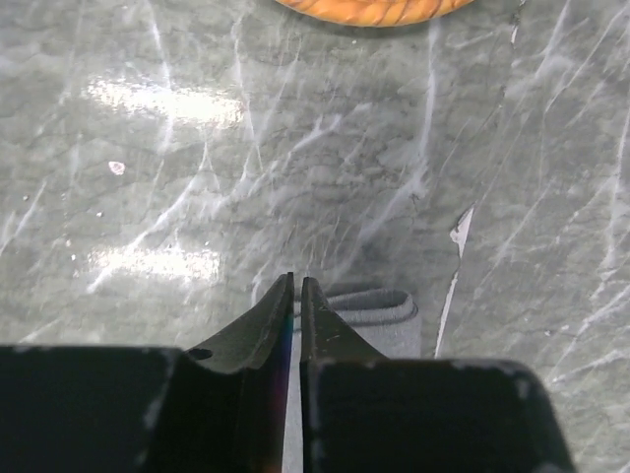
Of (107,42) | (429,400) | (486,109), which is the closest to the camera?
(429,400)

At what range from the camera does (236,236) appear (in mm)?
195

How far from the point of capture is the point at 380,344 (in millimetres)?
196

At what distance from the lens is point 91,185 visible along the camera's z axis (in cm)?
18.1

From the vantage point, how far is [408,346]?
0.654ft

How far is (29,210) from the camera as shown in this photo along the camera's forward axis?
181 mm

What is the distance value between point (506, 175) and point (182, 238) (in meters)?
0.170

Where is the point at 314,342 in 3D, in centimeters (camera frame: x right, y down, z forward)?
(0.0, 2.2, 8.3)

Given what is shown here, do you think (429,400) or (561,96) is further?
(561,96)

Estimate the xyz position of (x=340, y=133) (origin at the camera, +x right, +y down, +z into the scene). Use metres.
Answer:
(0.013, -0.051, 0.186)

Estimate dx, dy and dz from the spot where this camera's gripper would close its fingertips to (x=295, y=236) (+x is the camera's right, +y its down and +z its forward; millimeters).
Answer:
(-3, -19, 49)

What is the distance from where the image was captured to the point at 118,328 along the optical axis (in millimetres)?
203

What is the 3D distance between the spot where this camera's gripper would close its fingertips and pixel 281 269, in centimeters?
5.5

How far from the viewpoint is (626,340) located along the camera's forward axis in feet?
0.785

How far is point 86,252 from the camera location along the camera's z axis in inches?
7.48

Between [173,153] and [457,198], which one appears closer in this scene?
[173,153]

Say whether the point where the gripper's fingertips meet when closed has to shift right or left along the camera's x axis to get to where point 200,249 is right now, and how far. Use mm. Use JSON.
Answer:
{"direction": "left", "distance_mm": 52}

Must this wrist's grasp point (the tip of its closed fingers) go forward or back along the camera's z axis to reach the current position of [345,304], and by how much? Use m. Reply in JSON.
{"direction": "forward", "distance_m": 0.055}

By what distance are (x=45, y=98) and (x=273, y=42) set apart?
10.4 cm

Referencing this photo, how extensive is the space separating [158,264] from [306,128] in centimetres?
10.1

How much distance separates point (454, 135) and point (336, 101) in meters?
0.062

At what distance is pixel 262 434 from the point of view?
71 millimetres

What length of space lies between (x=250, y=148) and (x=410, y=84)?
8.2cm

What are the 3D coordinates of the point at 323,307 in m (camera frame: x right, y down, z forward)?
(0.003, 0.019, 0.107)

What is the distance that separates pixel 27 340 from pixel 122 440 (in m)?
0.221

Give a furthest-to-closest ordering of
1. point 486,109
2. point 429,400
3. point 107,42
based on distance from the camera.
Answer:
point 486,109 → point 107,42 → point 429,400

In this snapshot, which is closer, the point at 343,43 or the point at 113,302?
the point at 343,43
